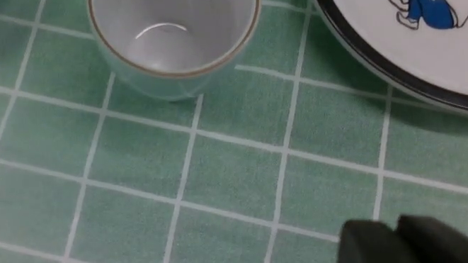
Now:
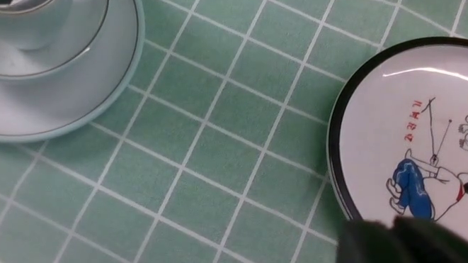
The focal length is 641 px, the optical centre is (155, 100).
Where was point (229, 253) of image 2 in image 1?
[205, 135]
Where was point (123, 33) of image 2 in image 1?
out of view
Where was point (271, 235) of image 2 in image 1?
[255, 98]
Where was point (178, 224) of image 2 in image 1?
[132, 115]
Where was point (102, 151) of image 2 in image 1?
[11, 47]
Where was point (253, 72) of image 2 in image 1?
out of view
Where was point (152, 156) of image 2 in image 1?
[78, 37]
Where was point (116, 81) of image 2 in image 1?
out of view
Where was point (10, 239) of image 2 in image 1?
out of view
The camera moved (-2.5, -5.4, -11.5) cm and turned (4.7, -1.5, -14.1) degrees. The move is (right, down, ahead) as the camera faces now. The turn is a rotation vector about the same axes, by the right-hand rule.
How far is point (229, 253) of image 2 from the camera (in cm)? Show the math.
Same point in image 1: (205, 135)
Lens distortion: small
With the camera's turn undone = (205, 135) rotated by (-4.7, 1.5, 14.1) degrees = (206, 201)
Shift in y = 201 - 253 = -52 px
Pixels from centre = 201 - 100 = 101 px
Depth = (focal length * move down - pixels from centre * move ahead) / shift = (641 * (-5.4) - 101 * (-11.5)) / (-52) = (-3461.4 - (-1161.5)) / (-52) = -2299.9 / (-52) = 44.2 cm
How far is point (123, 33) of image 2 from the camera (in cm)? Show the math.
Same point in image 1: out of view, so can't triangulate
Estimated depth: about 48.6 cm
